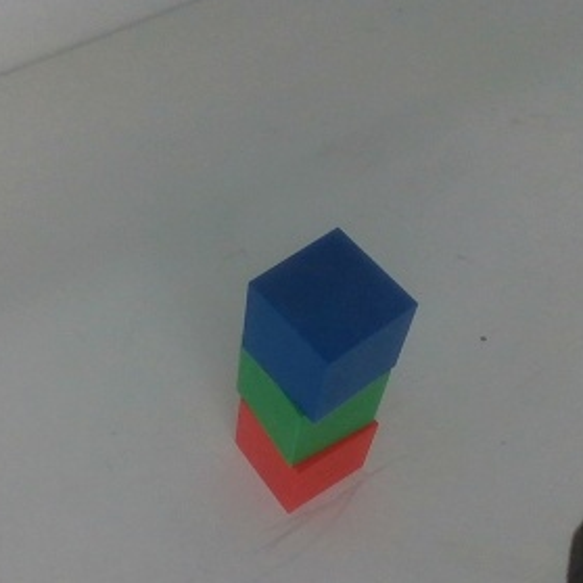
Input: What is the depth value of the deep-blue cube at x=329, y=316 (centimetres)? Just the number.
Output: 38
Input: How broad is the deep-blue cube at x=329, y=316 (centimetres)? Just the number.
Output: 6
